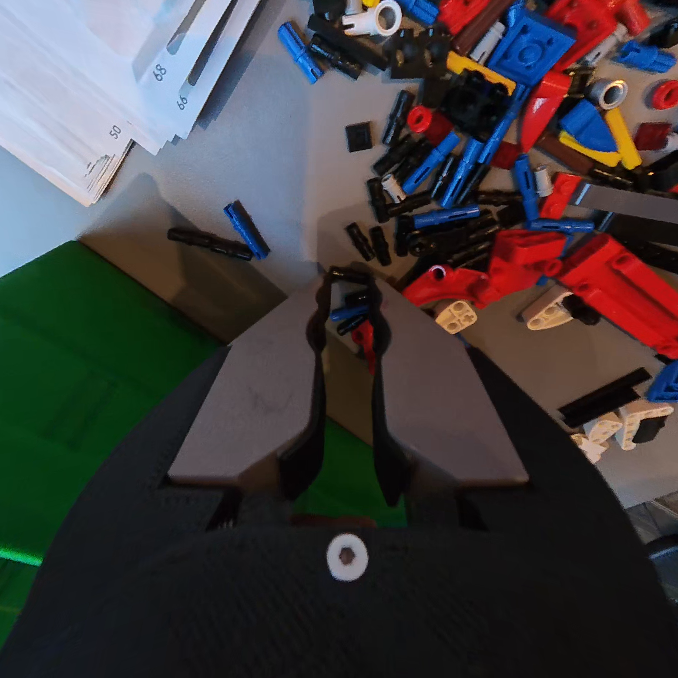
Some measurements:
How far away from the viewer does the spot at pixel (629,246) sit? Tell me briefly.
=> 135 millimeters or so.
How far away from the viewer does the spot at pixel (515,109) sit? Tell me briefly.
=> 102 millimeters or so.
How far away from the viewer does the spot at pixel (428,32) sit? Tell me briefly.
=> 90 millimeters or so.
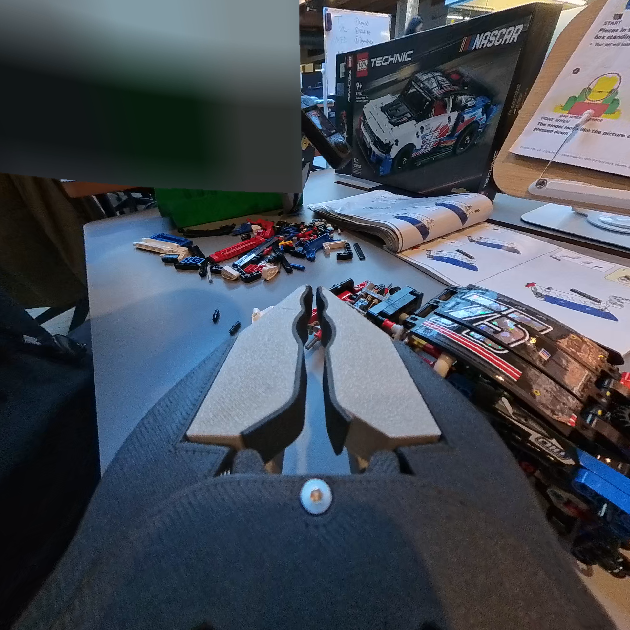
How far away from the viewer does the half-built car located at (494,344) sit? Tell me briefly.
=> 148 millimeters or so.
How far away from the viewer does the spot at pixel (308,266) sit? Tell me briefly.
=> 371 millimeters or so.
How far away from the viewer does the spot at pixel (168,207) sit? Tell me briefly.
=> 483 millimeters or so.
